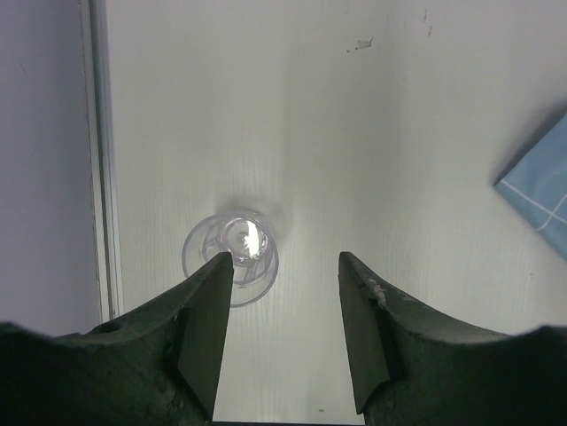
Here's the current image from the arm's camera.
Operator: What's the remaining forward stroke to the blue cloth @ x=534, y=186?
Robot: 17 cm
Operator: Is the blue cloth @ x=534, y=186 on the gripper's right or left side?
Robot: Right
